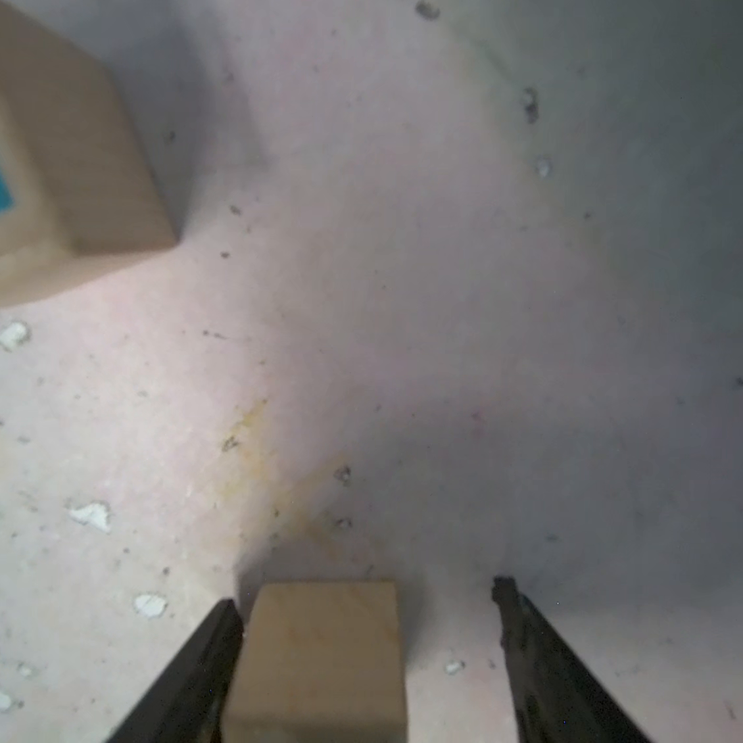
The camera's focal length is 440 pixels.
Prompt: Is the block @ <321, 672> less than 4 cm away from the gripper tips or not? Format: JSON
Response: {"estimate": true}

